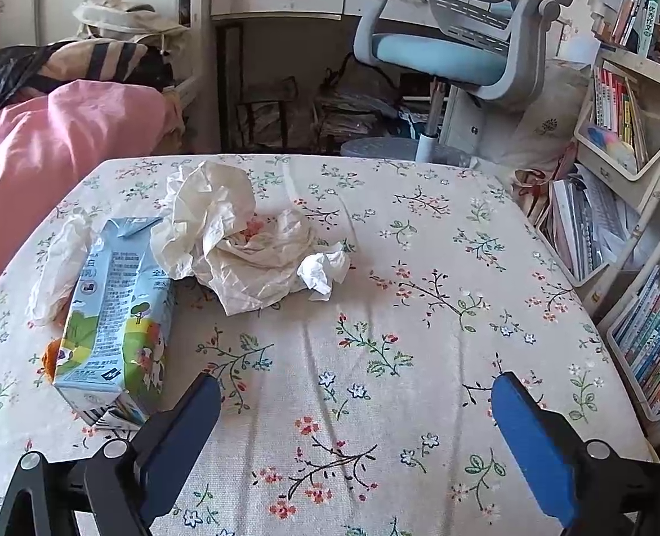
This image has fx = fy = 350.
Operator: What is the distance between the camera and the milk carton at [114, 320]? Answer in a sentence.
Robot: From the lens, the milk carton at [114, 320] is about 16 centimeters away.
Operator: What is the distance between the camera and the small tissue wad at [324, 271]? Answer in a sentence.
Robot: From the lens, the small tissue wad at [324, 271] is about 20 centimeters away.
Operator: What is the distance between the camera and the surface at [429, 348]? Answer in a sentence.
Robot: From the lens, the surface at [429, 348] is about 20 centimeters away.
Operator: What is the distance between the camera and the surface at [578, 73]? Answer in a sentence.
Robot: From the lens, the surface at [578, 73] is about 61 centimeters away.
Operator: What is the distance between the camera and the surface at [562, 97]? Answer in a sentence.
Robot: From the lens, the surface at [562, 97] is about 65 centimeters away.
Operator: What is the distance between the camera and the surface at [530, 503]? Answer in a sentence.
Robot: From the lens, the surface at [530, 503] is about 12 centimeters away.
